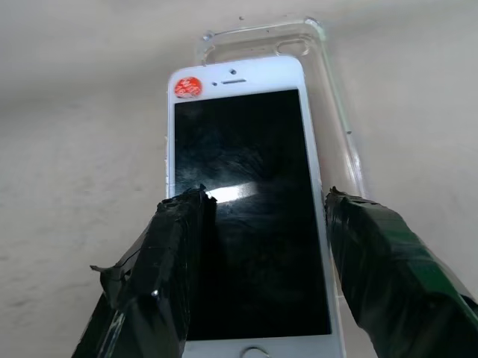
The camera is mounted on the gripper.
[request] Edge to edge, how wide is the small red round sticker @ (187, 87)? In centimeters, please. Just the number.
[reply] 1.2
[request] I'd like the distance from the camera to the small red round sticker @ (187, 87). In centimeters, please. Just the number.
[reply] 12.1
